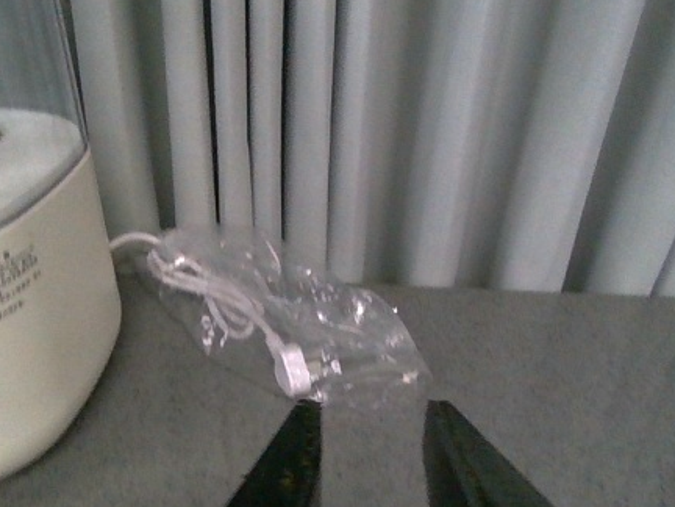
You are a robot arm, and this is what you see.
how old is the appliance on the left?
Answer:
I can't tell its age from a photo.
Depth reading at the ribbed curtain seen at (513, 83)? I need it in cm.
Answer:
52.3 cm.
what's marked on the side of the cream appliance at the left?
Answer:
There's some small dark printed text on it, too blurry to read.
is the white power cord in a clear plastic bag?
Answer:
Yes, mostly inside it.
